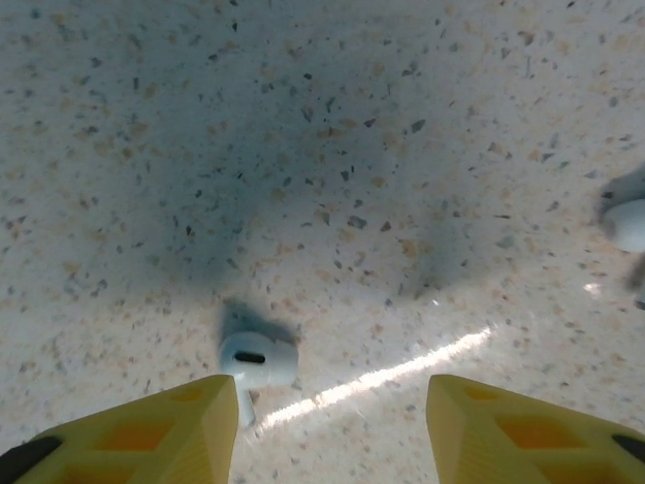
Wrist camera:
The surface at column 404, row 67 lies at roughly 0.095m from the camera.
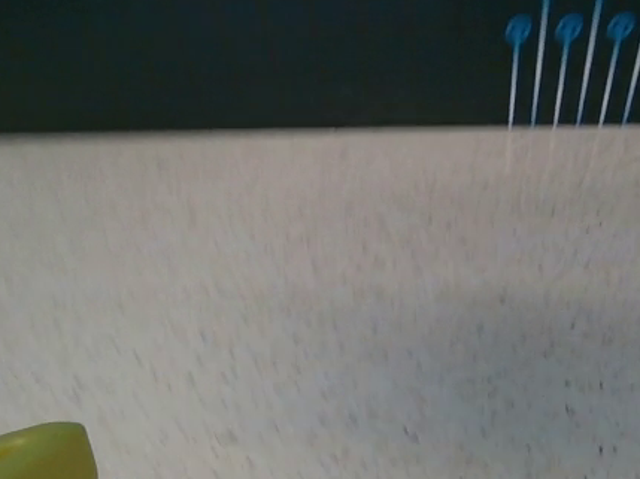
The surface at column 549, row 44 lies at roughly 0.426m from the camera.
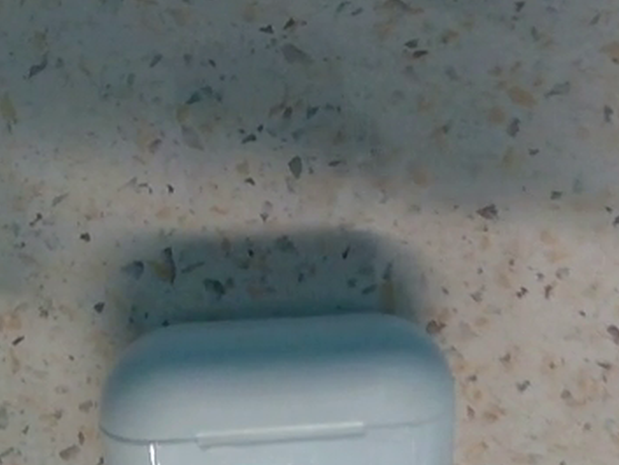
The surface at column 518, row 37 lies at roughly 0.120m from the camera.
